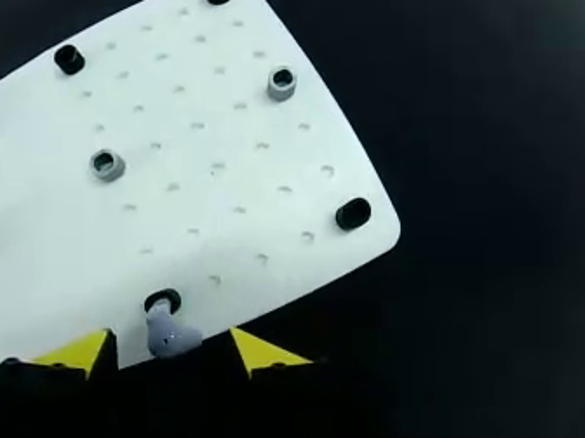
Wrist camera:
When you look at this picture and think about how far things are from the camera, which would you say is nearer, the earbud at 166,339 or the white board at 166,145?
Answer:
the earbud
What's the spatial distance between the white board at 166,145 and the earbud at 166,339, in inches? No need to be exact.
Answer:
3 in
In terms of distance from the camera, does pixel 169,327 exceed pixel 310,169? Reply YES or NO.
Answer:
NO
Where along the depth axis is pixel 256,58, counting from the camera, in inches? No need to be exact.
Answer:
6 in
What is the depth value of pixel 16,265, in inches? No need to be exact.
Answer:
5 in
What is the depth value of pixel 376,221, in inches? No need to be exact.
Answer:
6 in
